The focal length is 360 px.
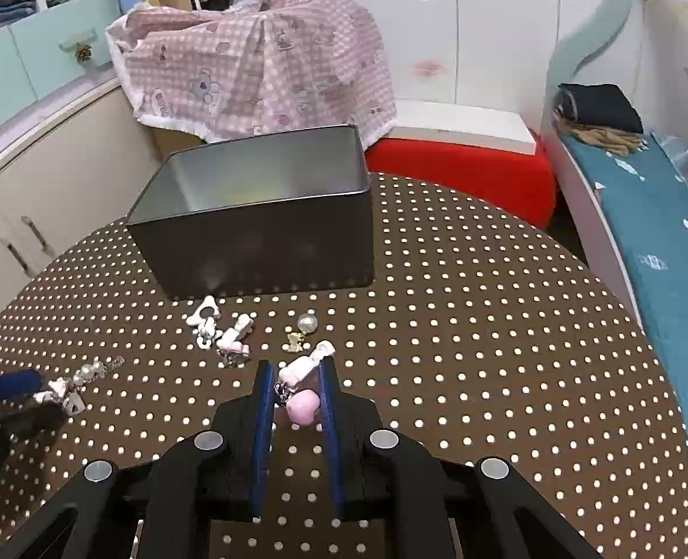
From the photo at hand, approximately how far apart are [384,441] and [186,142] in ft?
3.267

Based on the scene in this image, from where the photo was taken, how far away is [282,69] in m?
0.650

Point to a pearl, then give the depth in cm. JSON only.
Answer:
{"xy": [308, 321], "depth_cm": 19.9}

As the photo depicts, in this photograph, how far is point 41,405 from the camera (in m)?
0.146

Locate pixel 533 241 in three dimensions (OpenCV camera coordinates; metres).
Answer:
(0.145, -0.029, 0.244)

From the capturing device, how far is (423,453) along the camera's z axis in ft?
0.243

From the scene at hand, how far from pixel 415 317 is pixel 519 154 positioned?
1.128 metres

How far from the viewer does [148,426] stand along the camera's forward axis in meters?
0.163

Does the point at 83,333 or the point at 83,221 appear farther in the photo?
the point at 83,221

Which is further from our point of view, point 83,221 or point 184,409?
point 83,221

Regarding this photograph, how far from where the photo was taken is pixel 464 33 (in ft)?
3.541

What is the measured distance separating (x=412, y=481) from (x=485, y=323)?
0.152 metres

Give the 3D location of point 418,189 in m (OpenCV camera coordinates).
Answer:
(0.065, -0.076, 0.296)

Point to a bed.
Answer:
[674,261]

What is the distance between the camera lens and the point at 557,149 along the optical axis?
1084mm

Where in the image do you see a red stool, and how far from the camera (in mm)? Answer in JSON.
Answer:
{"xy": [462, 173], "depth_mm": 1153}

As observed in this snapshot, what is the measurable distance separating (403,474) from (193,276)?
7.30 inches

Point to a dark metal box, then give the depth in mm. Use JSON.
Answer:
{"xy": [264, 225], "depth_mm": 187}

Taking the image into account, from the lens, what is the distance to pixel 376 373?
18.3 cm

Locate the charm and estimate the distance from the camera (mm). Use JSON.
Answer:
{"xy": [67, 394], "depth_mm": 169}

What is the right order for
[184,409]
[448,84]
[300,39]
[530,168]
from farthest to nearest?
[448,84] > [530,168] > [300,39] > [184,409]

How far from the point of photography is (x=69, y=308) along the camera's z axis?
0.756ft
